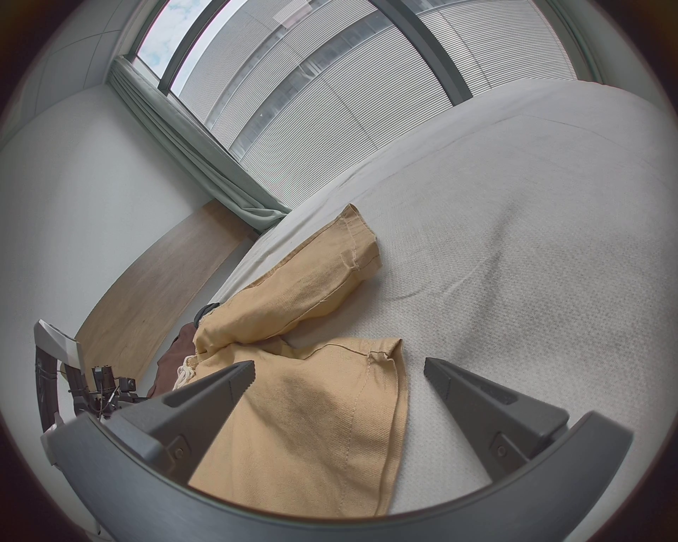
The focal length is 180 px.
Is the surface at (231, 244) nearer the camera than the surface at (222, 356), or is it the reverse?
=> surface at (222, 356)
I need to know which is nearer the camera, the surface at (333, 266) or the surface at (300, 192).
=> surface at (333, 266)
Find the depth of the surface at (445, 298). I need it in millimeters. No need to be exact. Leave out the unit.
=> 101
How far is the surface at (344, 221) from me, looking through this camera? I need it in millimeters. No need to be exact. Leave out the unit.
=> 304
